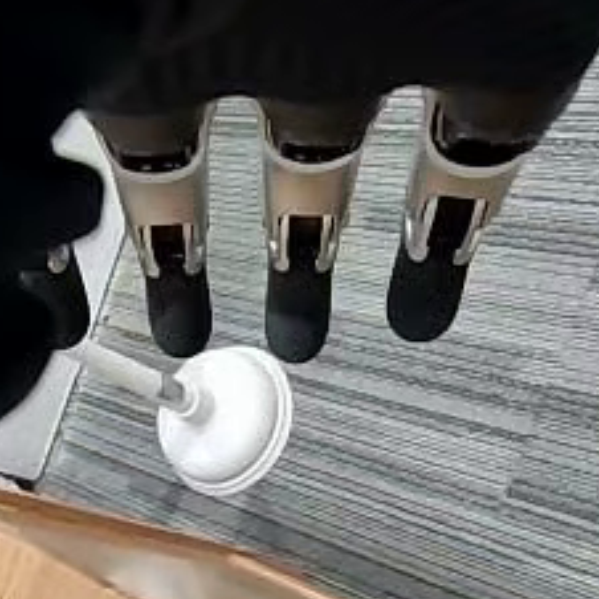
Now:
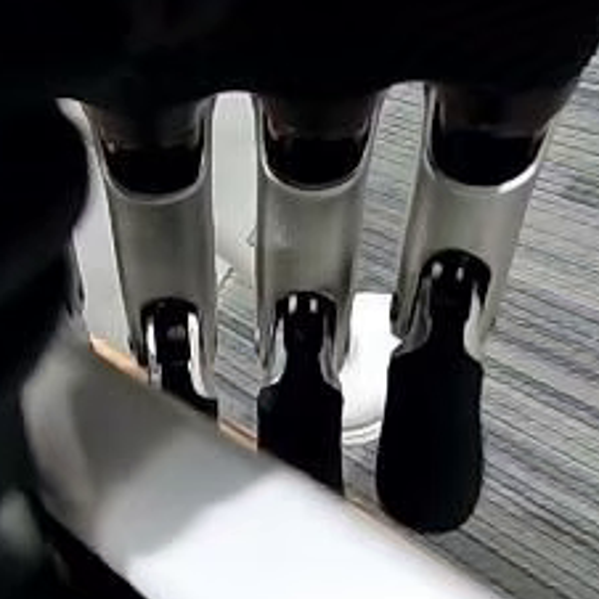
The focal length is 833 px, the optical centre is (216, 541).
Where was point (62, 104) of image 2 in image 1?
on the gripper
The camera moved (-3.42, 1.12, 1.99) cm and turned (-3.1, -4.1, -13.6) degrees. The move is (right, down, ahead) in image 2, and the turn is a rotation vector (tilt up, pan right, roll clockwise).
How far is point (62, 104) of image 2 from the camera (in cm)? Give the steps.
Match in image 1: it moves with the camera, so can't triangulate
Depth ~ 5.9 cm
